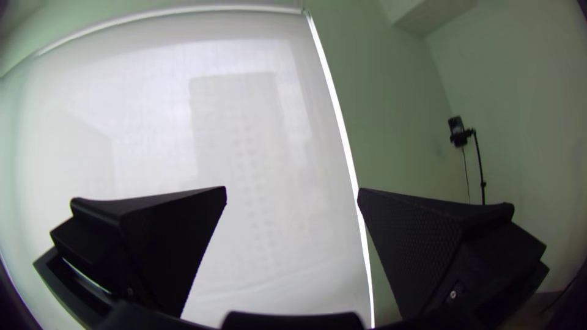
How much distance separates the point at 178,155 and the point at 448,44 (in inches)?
64.60

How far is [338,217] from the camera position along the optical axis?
644 mm

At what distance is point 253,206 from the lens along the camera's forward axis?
55.5 cm

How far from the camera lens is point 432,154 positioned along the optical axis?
905 millimetres

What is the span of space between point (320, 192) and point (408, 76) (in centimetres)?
79.3

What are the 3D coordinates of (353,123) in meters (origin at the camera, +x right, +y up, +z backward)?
(0.220, 0.057, -0.733)

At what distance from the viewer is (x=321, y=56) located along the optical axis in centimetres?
75.6

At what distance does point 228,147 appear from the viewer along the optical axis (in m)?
0.56

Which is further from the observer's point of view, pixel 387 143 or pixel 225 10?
pixel 387 143

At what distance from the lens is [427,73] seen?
1073 millimetres

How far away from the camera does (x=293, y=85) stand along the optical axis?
68.0cm

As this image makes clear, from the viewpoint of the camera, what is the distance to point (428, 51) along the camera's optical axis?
1176mm

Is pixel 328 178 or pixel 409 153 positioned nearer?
pixel 328 178

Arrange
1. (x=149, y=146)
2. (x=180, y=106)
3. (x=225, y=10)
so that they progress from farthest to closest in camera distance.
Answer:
(x=225, y=10) → (x=180, y=106) → (x=149, y=146)

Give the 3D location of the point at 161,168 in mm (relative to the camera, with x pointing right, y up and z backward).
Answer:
(-350, -79, -478)

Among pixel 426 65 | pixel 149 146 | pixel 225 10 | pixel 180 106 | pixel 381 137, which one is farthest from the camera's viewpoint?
pixel 426 65

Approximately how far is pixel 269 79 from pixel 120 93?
0.48 metres

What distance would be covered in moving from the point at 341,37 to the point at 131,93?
2.703 ft

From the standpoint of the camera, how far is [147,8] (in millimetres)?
475

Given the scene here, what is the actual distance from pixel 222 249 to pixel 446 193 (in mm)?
1122

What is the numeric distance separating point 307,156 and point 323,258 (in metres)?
0.34

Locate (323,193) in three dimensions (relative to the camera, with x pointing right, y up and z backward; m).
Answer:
(0.097, -0.169, -0.642)

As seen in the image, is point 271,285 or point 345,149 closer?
point 271,285
